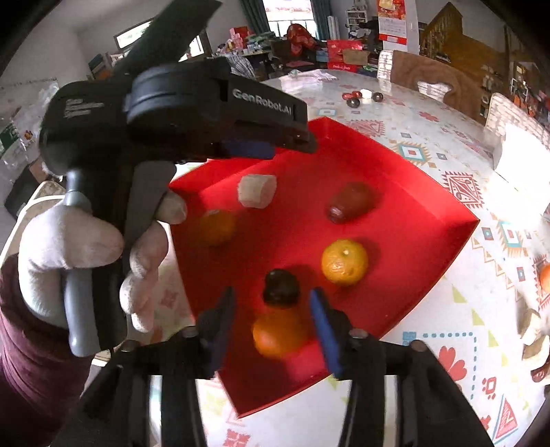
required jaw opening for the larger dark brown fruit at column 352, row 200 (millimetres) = 28
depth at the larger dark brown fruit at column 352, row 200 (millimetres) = 168
